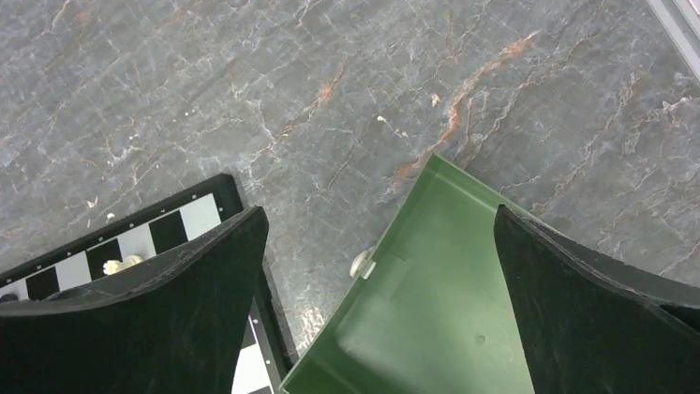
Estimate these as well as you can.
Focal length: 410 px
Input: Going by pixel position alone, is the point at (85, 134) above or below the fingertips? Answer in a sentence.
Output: In the picture, the point at (85, 134) is above the fingertips.
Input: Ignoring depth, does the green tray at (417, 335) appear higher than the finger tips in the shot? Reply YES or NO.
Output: NO.
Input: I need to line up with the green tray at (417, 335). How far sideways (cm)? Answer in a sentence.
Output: The lateral offset of the green tray from the gripper fingertips is 2.7 cm right.
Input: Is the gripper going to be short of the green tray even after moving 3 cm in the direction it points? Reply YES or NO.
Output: NO
